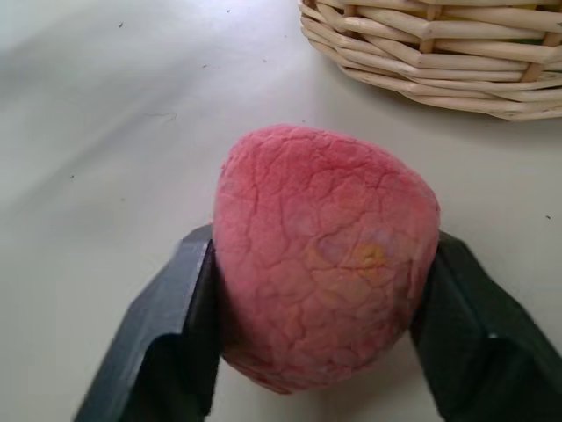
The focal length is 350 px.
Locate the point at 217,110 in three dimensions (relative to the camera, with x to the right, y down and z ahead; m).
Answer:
(-0.030, -0.051, 0.175)

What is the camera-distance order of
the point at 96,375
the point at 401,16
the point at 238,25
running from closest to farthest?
the point at 96,375, the point at 401,16, the point at 238,25

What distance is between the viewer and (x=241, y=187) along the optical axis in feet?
0.24

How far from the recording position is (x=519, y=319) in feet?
0.20

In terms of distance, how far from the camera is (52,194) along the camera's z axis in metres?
0.16

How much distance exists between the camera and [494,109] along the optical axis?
128 mm

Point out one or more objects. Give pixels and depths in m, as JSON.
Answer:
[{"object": "pink peach", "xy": [325, 255], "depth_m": 0.064}]

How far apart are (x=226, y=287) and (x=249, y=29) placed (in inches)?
7.66

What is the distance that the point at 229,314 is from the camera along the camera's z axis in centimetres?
6.9

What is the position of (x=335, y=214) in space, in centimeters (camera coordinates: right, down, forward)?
(1.1, 0.1, 6.6)

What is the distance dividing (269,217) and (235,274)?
0.01 meters

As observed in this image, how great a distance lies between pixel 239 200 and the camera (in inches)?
2.80

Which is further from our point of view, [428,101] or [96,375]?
[428,101]

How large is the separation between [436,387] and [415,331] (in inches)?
0.49

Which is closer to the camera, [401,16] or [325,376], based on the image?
[325,376]

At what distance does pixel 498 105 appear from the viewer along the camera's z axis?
12.7 centimetres

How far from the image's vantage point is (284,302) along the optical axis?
0.06 meters

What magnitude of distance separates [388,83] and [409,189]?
85 mm
